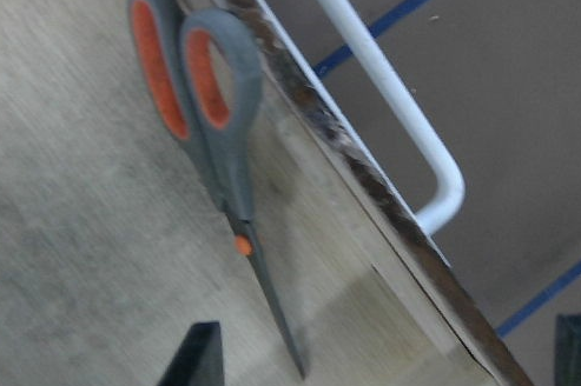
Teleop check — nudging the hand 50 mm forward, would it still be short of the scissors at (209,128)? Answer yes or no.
Yes
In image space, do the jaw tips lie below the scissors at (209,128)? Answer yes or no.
Yes
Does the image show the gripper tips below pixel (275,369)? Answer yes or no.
No
